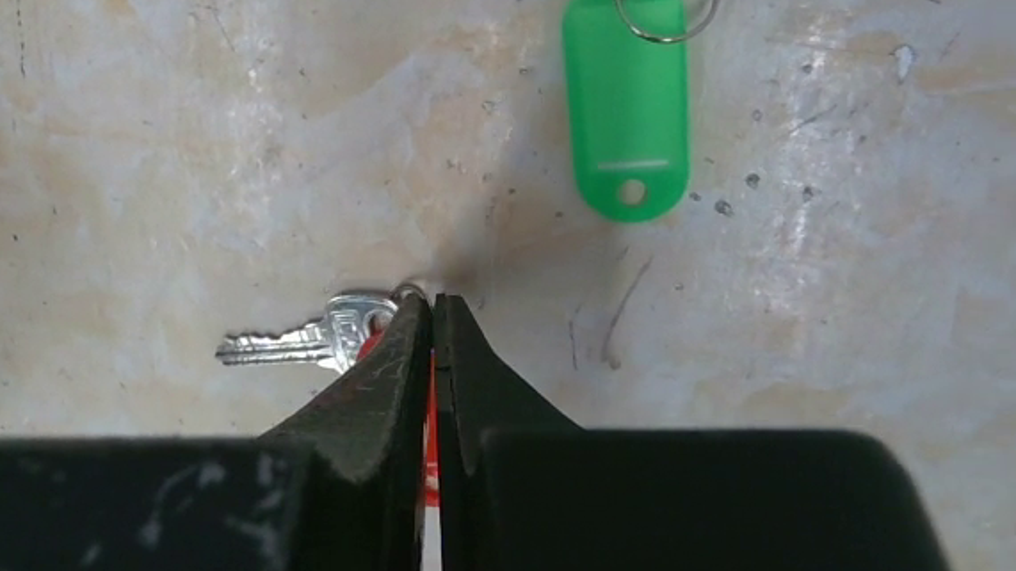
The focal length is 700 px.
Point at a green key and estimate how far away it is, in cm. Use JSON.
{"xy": [627, 82], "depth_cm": 12.8}
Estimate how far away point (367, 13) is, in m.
0.14
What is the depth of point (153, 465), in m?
0.03
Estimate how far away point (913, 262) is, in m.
0.13
